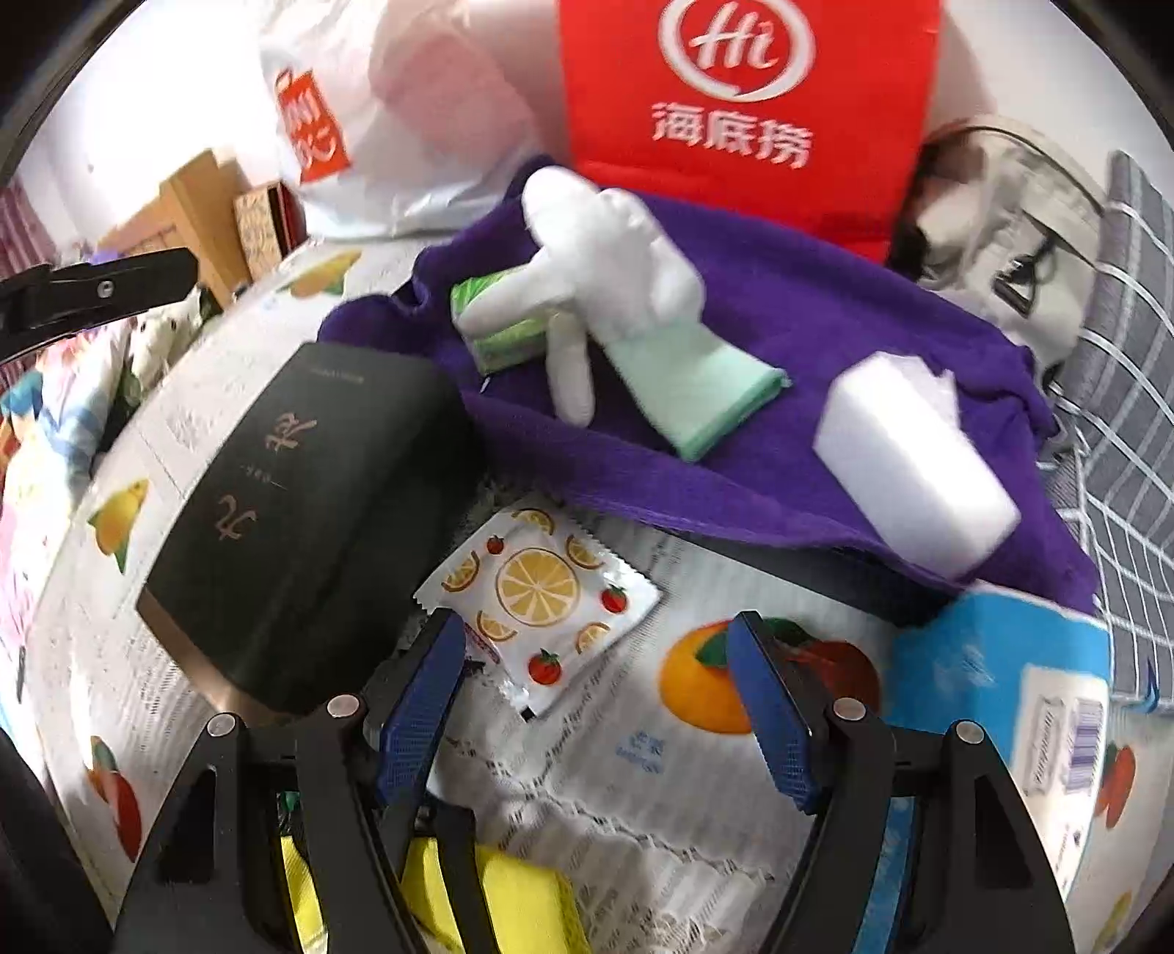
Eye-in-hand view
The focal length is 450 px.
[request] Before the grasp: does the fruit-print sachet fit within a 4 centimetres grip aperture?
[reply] no
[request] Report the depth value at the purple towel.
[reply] 23.4 centimetres
